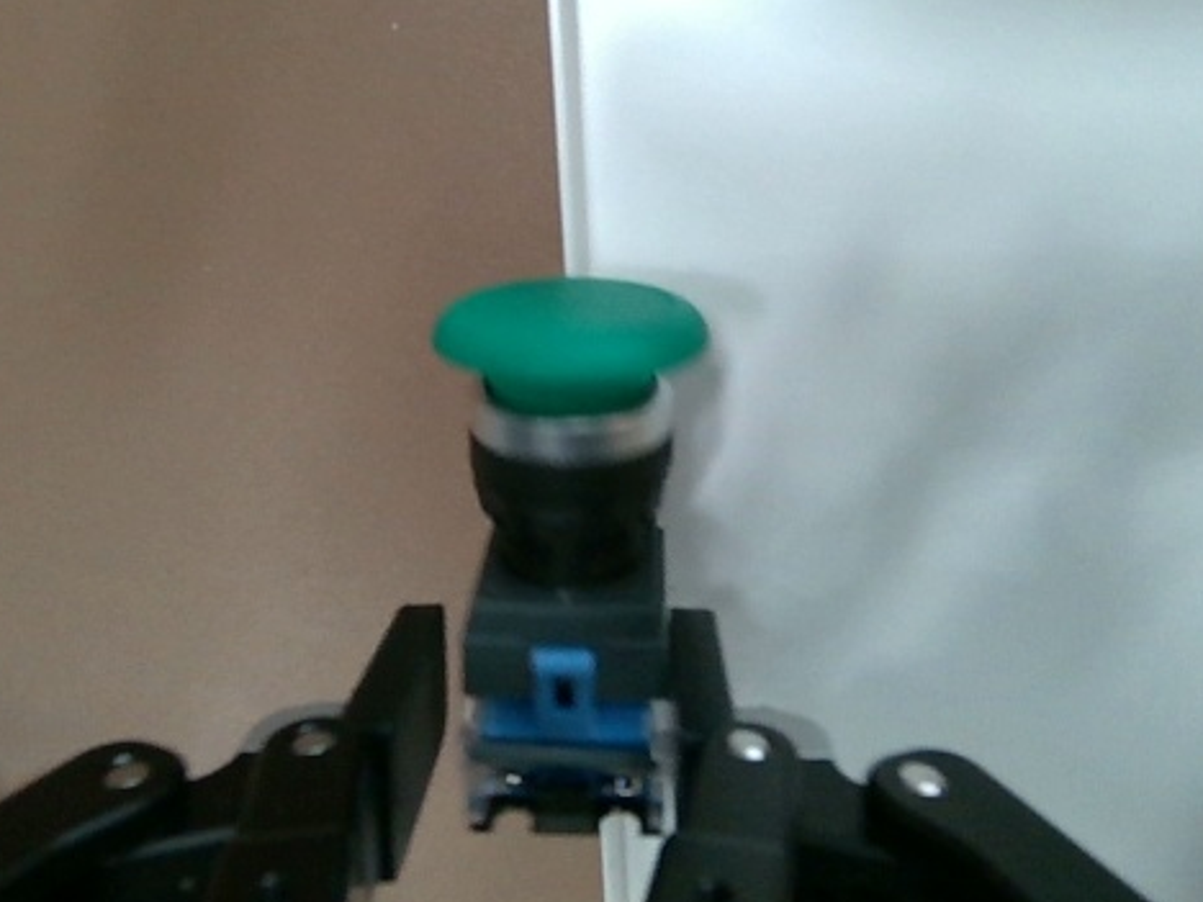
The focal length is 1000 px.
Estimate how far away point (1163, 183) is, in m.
0.16
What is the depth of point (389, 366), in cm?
27.5
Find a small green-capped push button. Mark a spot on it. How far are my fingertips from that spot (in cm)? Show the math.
Where the fingertips would meet: at (560, 669), depth ~ 16.4 cm
Small green-capped push button: at (553, 343), depth ~ 13.0 cm
Ahead = object depth - fingertip depth = 13.0 - 16.4 = -3.4 cm
Right of the fingertips ~ 0.1 cm
Down from the fingertips ~ -5.5 cm
Total distance = sqrt(ahead**2 + right**2 + down**2) = sqrt((-3.4)**2 + 0.1**2 + (-5.5)**2) = 6.5 cm
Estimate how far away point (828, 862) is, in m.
0.10
